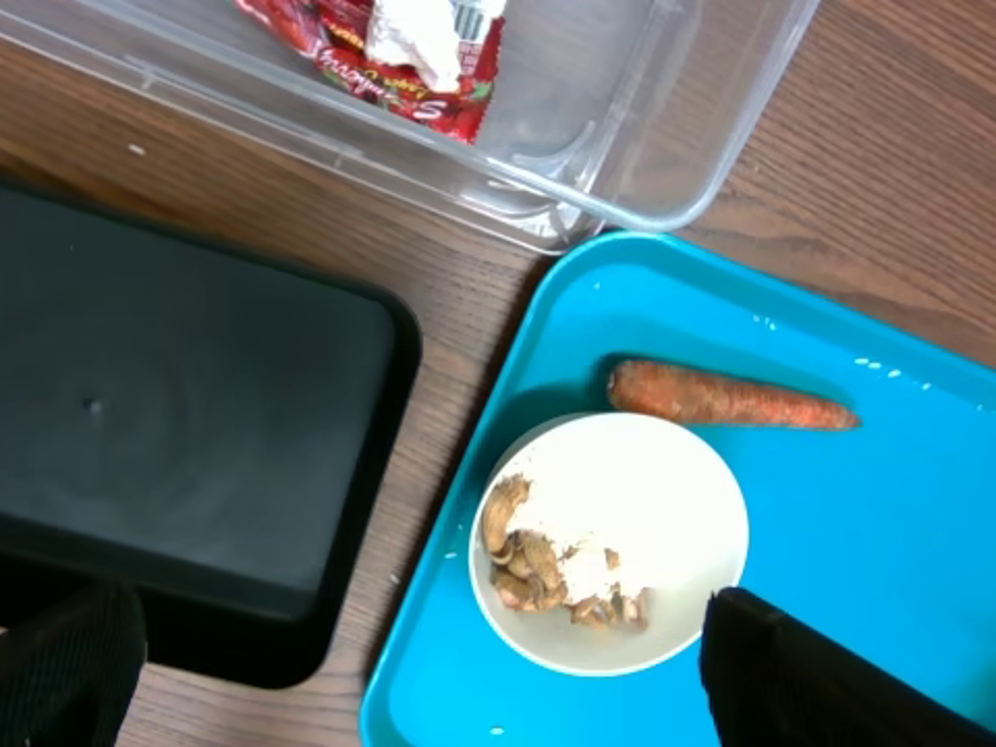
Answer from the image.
If the black tray seen at x=102, y=397 stays put, which way does the white bowl seen at x=646, y=463 go to reach it, right or left?
Left.
Quick one: in the image, is the white bowl seen at x=646, y=463 down or up from the red wrapper seen at x=314, y=30?
Down.
In which horizontal direction in the image should the gripper be moved to line up with the red wrapper seen at x=314, y=30?
Left.
To get the black tray seen at x=102, y=397 to the red wrapper seen at x=314, y=30, which way does it have to go in the frame: down or up?
Up.
With a forward move of 3 inches, do the fingertips end up beyond where they'd be level with the red wrapper seen at x=314, y=30?
No.
